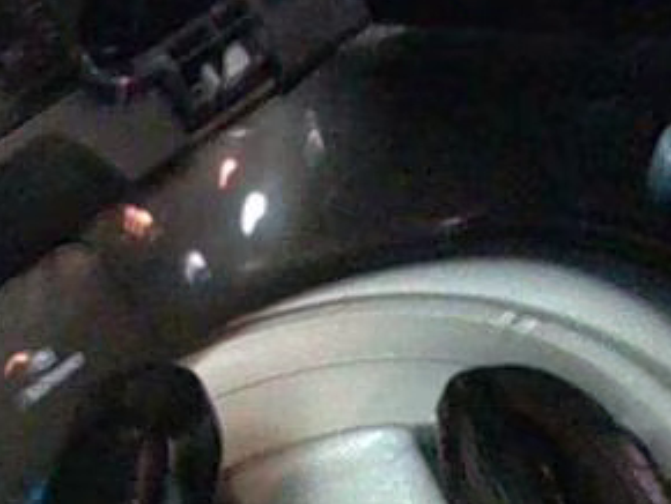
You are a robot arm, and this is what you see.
(1) What's the camera's distance to the surface at (588,347) in inches? Leave out the unit.
Solution: 14.2
(2) How much larger is the depth of the surface at (68,116) than that of the surface at (61,475) in inches? Leave out the unit.
Solution: 12.9
(3) Could you estimate how far the surface at (489,280) is from the camera in inches? Leave out the unit.
Solution: 16.1
(4) In this picture, how far from the camera is the surface at (31,347) in inches? Leave out the unit.
Solution: 16.2
(5) Could you estimate how far the surface at (56,146) is from the camera in inches? Leave out the unit.
Solution: 15.9
(6) I want to know how far the surface at (68,116) is from the surface at (61,475). Report lengths in inches. Leave out the unit.
Solution: 13.7
(7) Please tell me the depth of the surface at (410,366) as seen from the camera. Report lengths in inches. Leave out the unit.
Solution: 17.9
